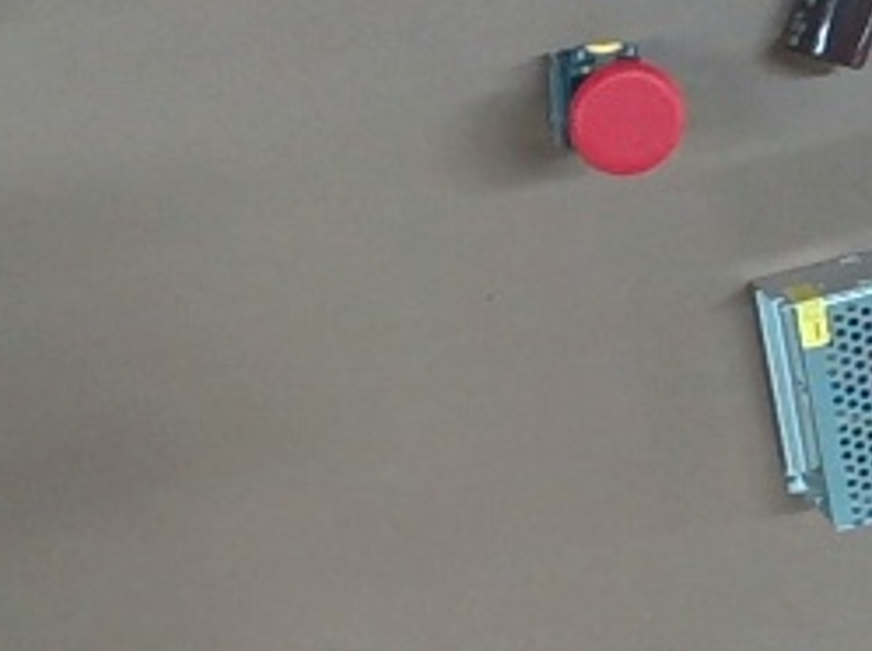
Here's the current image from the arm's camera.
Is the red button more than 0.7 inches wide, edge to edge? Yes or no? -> yes
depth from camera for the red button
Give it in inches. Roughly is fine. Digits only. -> 18
